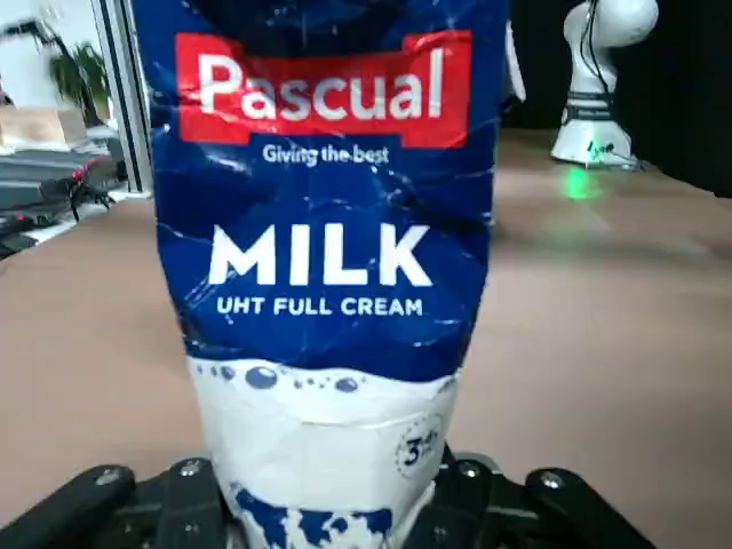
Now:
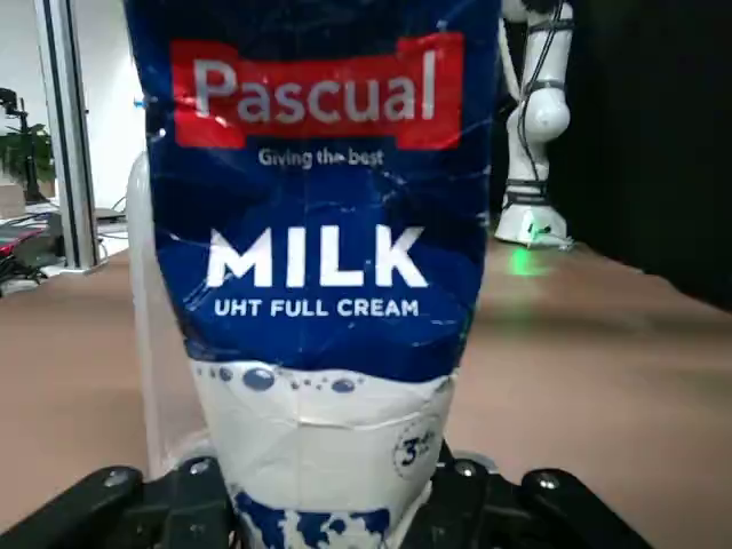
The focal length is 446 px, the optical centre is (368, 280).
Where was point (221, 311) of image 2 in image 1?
moved
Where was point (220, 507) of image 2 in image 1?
on the gripper
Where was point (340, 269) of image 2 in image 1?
moved
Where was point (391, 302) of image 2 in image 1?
moved
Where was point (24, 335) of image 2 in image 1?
[102, 256]
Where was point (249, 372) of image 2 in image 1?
moved
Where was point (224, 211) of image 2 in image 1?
moved
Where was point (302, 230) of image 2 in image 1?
moved
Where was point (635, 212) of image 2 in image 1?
[714, 126]
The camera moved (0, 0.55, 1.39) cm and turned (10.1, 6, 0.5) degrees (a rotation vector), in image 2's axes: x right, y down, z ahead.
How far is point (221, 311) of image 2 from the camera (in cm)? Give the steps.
Match in image 1: it moved, so can't triangulate
Depth by eye ≈ 7.8 cm
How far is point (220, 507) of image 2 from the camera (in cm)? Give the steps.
Match in image 1: it moves with the camera, so can't triangulate
Depth by eye ≈ 9.1 cm
